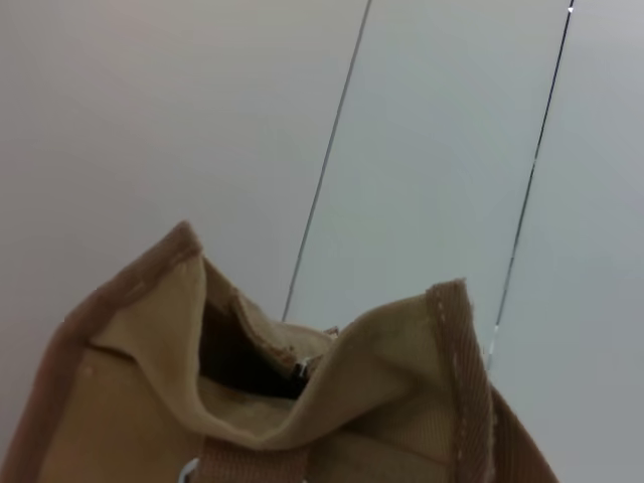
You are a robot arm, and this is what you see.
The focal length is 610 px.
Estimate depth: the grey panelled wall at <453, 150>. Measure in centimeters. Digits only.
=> 73
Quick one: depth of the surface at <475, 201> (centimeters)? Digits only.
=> 78
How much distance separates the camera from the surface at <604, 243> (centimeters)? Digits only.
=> 79
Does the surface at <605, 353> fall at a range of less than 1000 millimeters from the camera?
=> Yes.
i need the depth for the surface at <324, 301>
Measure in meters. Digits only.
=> 0.60
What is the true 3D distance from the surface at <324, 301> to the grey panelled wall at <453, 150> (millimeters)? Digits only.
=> 260
